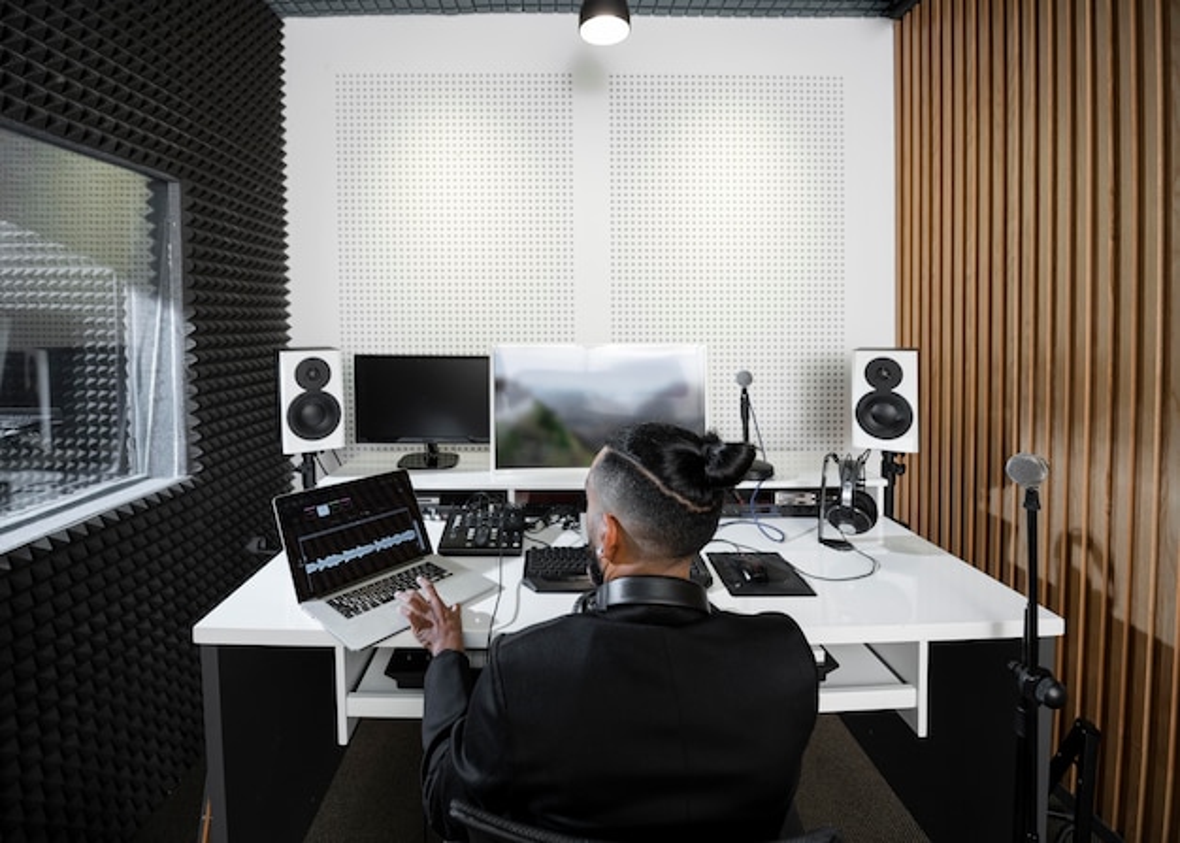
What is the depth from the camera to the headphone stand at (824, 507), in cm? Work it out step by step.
Opposite edges: (828, 453), (835, 549)
Physical span parallel to the image plane: about 29.6 cm
Span in pixels = sqrt((835 - 828)^2 + (549 - 453)^2) = 96 px
Focal length: about 700 px
Depth = focal length * physical span / span in pixels = 700 * 29.6 / 96 = 215.8 cm
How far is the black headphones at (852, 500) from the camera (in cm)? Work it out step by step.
Opposite edges: (848, 454), (848, 549)
Physical span parallel to the image plane: about 28.9 cm
Span in pixels = 549 - 454 = 95 px
Depth = focal length * physical span / span in pixels = 700 * 28.9 / 95 = 212.9 cm
